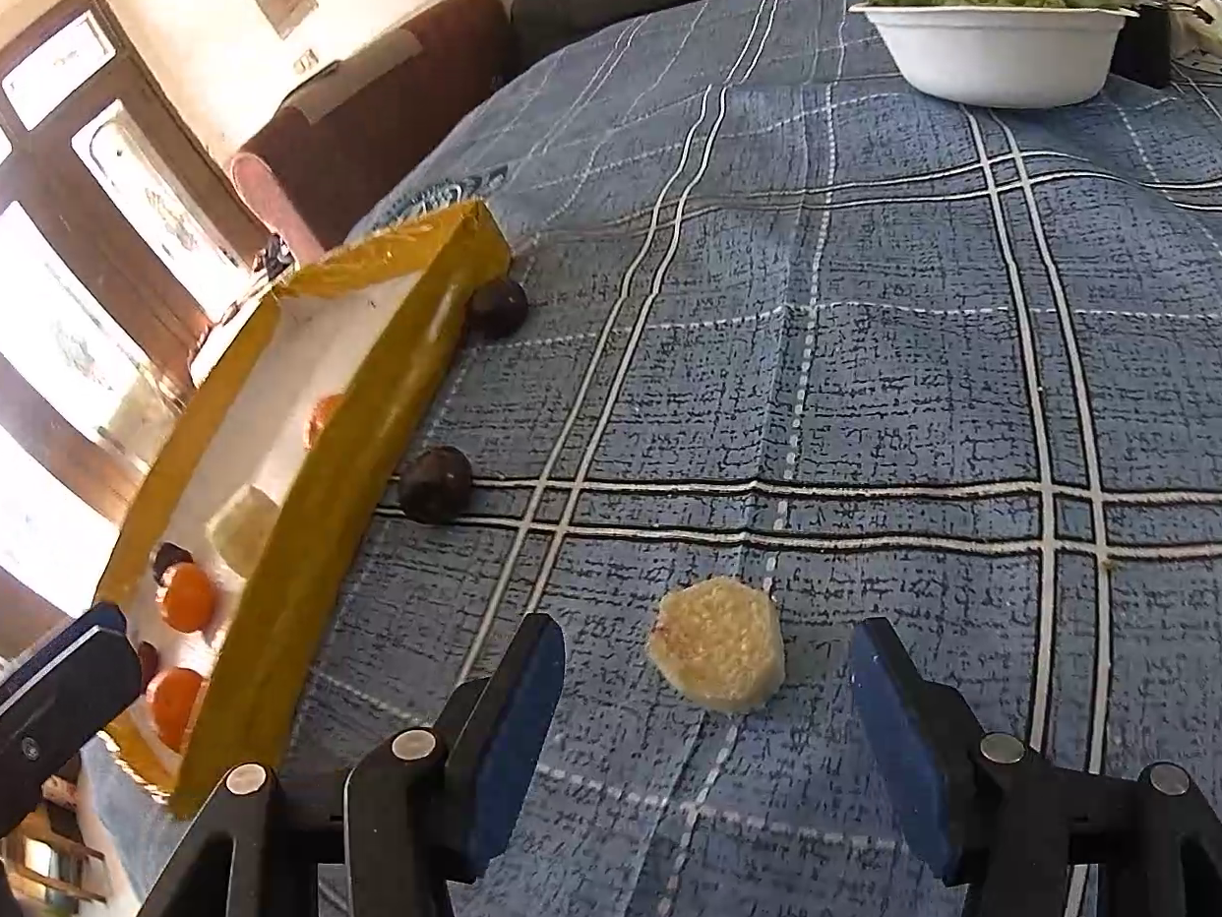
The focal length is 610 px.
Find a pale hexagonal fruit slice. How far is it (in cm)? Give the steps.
Location: (717, 645)
Edge pixels: (646, 645), (783, 645)
Apparent size = 783 - 646 = 137 px
Real size ≈ 3.1 cm
Depth = focal length · real size / apparent size = 610 · 3.1 / 137 = 13.8 cm
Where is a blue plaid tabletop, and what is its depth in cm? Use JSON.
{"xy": [1008, 341], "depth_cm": 16.8}
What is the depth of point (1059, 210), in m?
0.187
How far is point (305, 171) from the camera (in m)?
1.026
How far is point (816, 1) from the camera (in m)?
0.431
